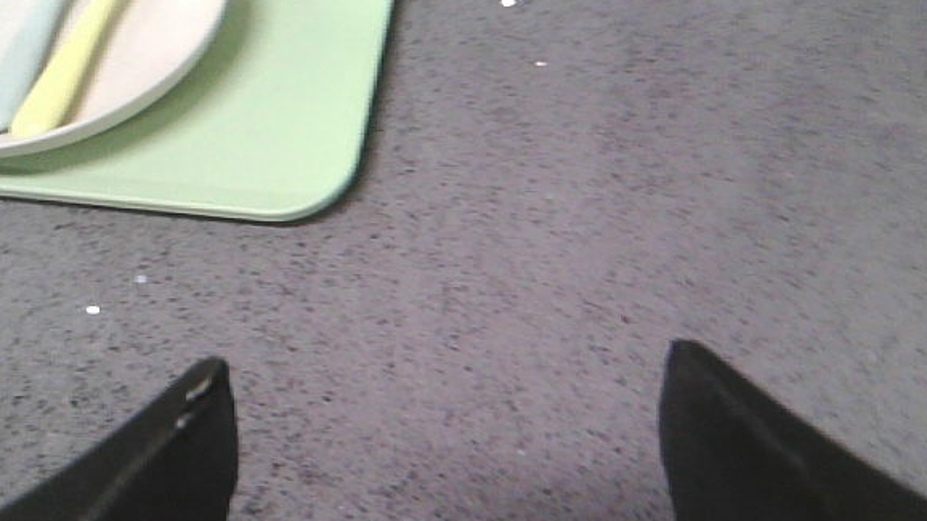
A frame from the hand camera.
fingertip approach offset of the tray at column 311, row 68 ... 29.5 centimeters
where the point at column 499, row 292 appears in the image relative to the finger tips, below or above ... above
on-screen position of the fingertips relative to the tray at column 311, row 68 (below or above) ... below
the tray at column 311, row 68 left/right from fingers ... left: 7.1 centimeters
